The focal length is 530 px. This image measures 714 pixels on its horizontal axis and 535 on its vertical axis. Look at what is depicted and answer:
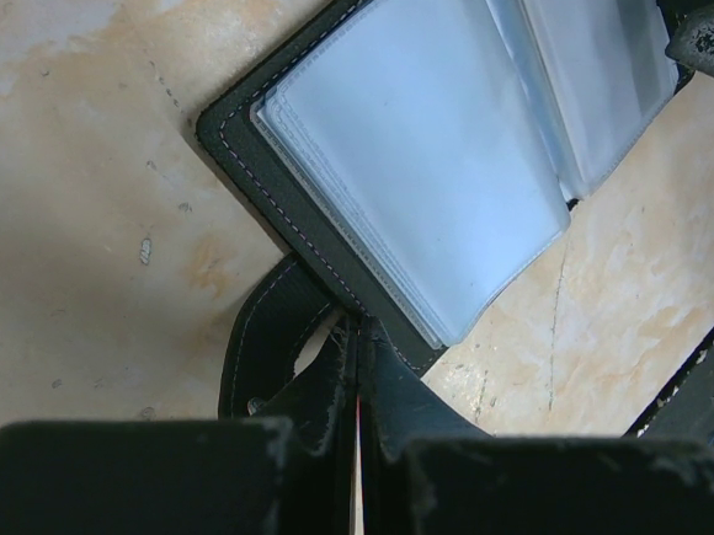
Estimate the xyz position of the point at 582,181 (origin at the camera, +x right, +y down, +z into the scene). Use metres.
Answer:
(0.073, -0.028, 0.170)

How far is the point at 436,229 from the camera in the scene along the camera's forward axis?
0.15m

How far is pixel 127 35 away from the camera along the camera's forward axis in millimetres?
105

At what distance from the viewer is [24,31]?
97mm

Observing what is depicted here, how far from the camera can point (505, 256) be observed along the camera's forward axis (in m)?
0.16

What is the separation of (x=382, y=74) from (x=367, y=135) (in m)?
0.01

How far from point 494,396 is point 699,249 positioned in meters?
0.13

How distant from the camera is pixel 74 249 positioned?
0.365 feet

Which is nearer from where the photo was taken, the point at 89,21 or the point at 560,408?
the point at 89,21

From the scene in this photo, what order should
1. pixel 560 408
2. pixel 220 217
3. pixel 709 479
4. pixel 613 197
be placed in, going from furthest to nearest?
pixel 560 408 > pixel 613 197 > pixel 220 217 > pixel 709 479

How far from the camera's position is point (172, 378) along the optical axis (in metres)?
0.13

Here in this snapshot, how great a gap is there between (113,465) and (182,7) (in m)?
0.10

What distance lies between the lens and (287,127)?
0.12 metres

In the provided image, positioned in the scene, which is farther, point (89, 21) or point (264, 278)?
point (264, 278)

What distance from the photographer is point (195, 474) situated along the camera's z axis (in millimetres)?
32

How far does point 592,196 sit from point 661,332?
98 mm

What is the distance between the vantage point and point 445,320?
0.519 ft

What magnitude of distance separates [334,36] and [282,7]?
0.045ft

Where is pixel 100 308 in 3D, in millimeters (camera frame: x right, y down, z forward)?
(-57, 9, 117)

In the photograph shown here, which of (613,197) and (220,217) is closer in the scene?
(220,217)

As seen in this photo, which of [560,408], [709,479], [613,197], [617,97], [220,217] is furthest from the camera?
[560,408]

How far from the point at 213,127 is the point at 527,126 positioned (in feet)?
0.29

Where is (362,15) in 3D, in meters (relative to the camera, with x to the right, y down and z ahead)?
(0.001, -0.057, 0.118)
